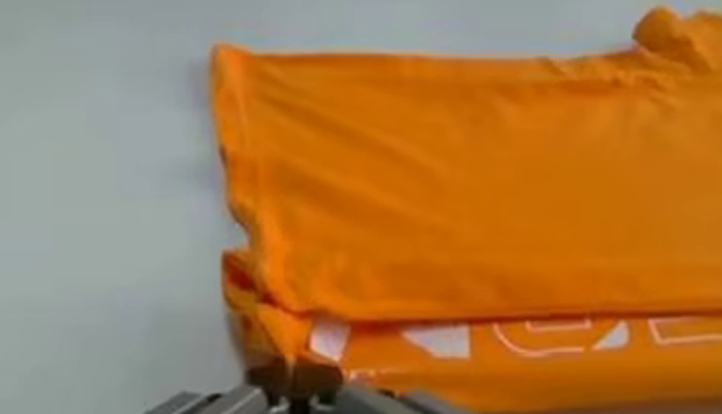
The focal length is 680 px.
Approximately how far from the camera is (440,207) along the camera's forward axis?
0.349 meters

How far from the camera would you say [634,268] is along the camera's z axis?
12.75 inches

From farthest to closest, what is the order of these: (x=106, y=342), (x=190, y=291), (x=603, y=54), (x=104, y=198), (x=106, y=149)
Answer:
(x=603, y=54) > (x=106, y=149) > (x=104, y=198) > (x=190, y=291) > (x=106, y=342)

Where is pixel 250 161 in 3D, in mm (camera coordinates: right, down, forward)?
(-59, -24, 354)

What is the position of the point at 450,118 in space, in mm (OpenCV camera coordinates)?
(54, -55, 433)

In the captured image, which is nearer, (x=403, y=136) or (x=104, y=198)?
(x=104, y=198)

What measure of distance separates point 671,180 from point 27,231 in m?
0.338

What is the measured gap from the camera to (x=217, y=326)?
26.6cm

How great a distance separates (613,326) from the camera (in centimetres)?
29.1

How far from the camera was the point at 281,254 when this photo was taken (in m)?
0.294

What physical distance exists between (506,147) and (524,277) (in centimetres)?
12.4

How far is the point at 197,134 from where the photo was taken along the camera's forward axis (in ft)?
1.281

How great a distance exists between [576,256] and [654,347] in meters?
0.057

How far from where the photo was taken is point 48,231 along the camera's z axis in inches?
11.84

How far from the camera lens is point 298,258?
29.5 centimetres

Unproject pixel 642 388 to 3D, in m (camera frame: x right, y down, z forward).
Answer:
(0.102, 0.067, 0.266)

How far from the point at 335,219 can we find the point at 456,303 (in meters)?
0.073

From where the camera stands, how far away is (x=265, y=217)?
0.313 m

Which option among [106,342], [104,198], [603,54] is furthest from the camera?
[603,54]

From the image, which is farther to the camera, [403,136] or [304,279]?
[403,136]

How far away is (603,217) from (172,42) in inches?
12.74

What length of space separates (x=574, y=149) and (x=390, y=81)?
0.410 feet

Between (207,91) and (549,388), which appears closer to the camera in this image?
(549,388)
